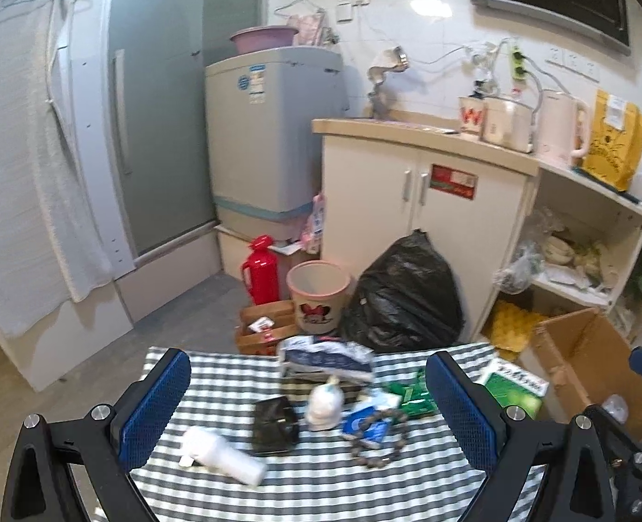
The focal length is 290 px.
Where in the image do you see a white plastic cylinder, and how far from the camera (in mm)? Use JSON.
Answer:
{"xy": [223, 456], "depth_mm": 243}

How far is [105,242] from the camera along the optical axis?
91.2 cm

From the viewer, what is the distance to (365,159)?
2.960 ft

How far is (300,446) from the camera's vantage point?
0.29 metres

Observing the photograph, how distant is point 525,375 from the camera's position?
0.27m

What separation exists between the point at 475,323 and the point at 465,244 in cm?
30.0

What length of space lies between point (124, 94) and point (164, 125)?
0.24m

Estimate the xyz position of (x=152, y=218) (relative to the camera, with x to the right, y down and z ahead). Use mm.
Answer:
(-736, -193, 1097)

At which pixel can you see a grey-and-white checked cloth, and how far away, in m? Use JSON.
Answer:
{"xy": [319, 500], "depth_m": 0.229}

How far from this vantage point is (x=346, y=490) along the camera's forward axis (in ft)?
0.79

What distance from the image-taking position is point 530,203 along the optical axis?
26.31 inches

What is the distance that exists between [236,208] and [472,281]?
3.225ft

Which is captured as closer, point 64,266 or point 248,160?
point 64,266

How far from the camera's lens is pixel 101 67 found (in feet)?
2.06

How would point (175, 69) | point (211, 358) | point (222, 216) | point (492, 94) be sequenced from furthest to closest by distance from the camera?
1. point (222, 216)
2. point (175, 69)
3. point (492, 94)
4. point (211, 358)

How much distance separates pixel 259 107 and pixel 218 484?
1.04 metres

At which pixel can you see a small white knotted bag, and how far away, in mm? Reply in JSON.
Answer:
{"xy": [326, 405], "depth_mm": 296}

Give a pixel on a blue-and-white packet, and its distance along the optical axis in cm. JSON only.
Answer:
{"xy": [353, 423], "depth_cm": 30.3}

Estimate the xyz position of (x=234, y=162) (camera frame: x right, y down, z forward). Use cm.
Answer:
(-35.2, -40.8, 109.8)

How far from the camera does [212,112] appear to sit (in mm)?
1040

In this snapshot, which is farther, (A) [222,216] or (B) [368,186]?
(A) [222,216]

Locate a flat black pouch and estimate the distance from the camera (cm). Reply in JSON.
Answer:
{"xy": [275, 426], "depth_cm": 28.0}
